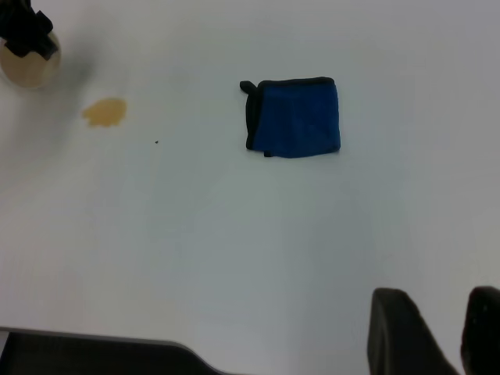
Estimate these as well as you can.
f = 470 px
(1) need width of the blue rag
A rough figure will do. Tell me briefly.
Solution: About 11 centimeters, judging by the image.
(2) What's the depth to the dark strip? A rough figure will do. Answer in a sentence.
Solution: Its depth is about 47 centimeters.
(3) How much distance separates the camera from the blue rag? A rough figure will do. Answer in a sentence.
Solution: It's roughly 59 centimeters from the lens.
